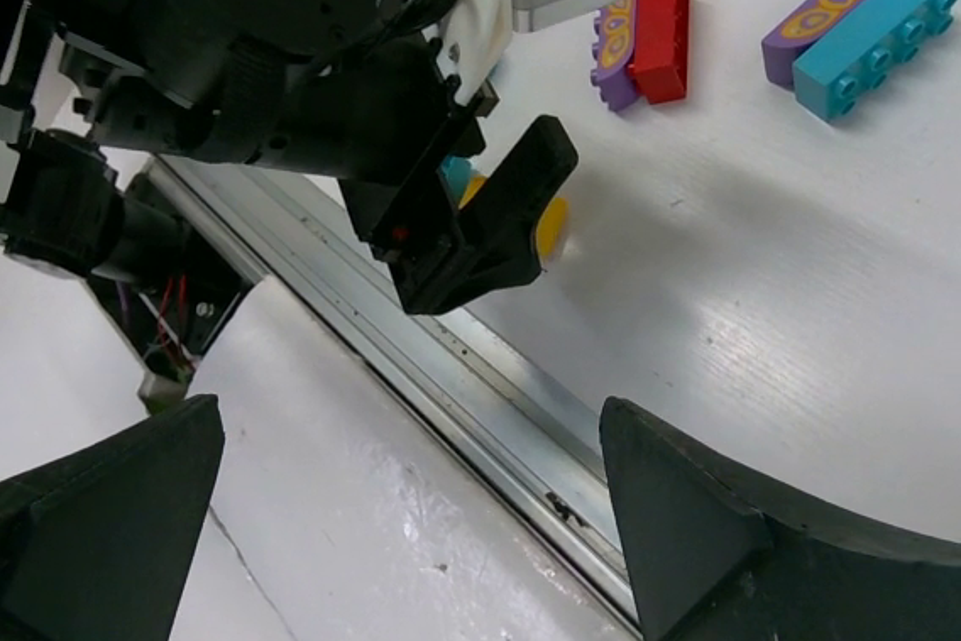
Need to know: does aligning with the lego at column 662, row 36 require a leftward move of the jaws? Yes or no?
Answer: No
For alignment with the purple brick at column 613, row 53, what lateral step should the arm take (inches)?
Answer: About 3.8 inches right.
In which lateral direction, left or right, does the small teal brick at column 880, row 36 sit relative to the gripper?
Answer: From what I can see, right.
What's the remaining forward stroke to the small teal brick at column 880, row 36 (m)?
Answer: Roughly 0.188 metres.
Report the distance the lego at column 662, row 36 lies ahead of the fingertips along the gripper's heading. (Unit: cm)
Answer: Looks like 23.8 centimetres.
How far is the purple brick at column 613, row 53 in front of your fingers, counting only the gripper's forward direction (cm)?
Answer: The purple brick at column 613, row 53 is 24.4 centimetres ahead.
